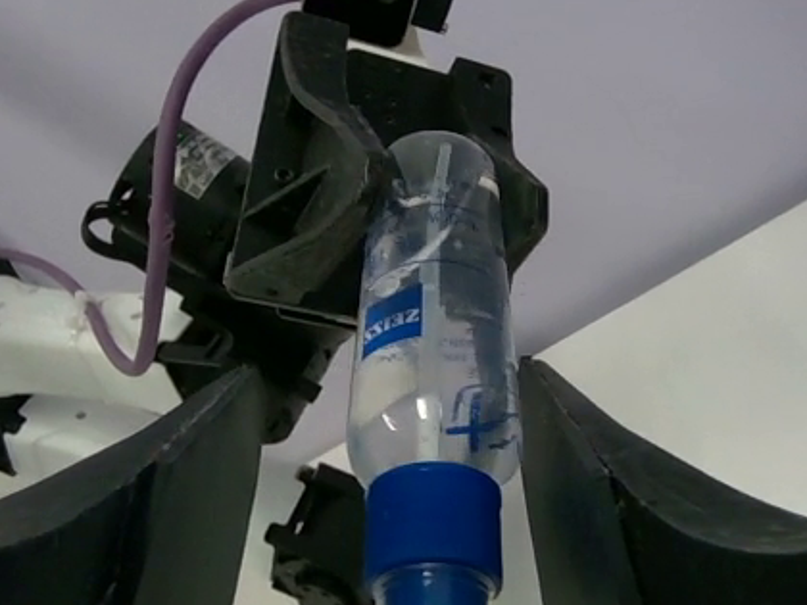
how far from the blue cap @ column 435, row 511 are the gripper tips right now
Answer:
3.6 cm.
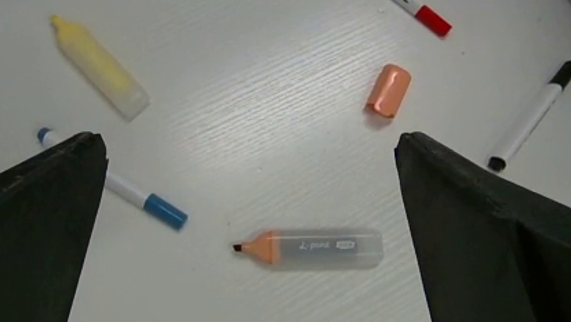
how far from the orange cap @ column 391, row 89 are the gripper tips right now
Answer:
28.2 cm.
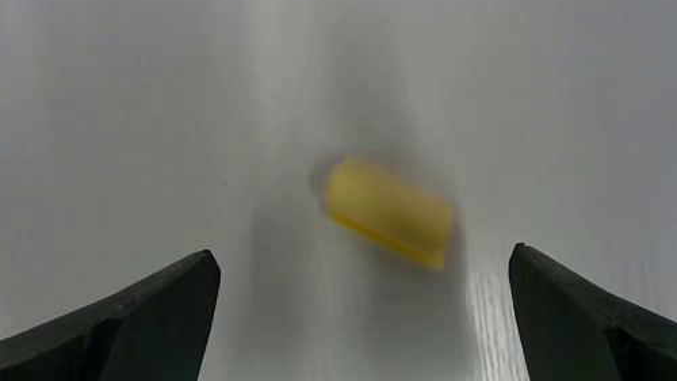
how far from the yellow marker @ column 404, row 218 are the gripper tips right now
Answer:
2.0 cm.
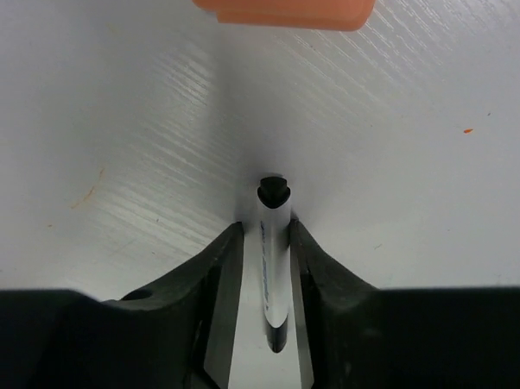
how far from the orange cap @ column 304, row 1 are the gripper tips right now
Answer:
9.4 cm.
